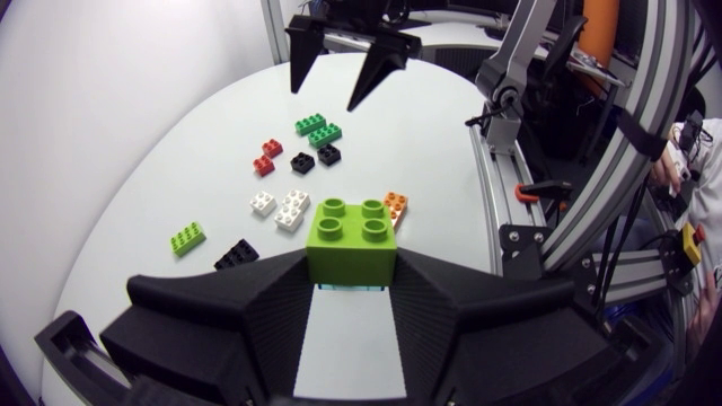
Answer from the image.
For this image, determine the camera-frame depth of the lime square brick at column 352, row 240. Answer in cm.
~8.9 centimeters
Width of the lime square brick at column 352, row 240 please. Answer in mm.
~31 millimeters
